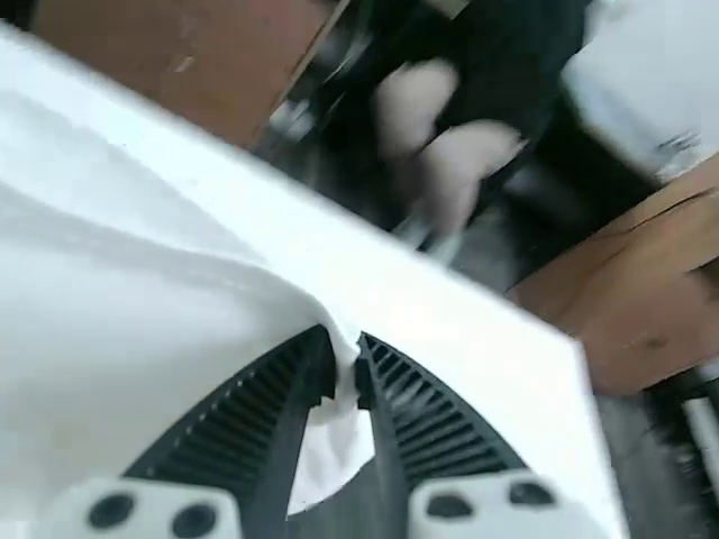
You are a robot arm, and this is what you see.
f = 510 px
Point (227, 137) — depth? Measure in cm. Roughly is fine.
119 centimeters.

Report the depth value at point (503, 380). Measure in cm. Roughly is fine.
48 centimeters.

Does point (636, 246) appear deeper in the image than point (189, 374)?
Yes.

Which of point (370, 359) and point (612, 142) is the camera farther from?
Point (612, 142).

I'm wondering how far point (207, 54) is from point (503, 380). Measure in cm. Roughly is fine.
94 centimeters.

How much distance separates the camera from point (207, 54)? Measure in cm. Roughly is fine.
107 centimeters.

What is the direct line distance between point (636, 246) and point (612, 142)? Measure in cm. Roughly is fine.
34 centimeters.

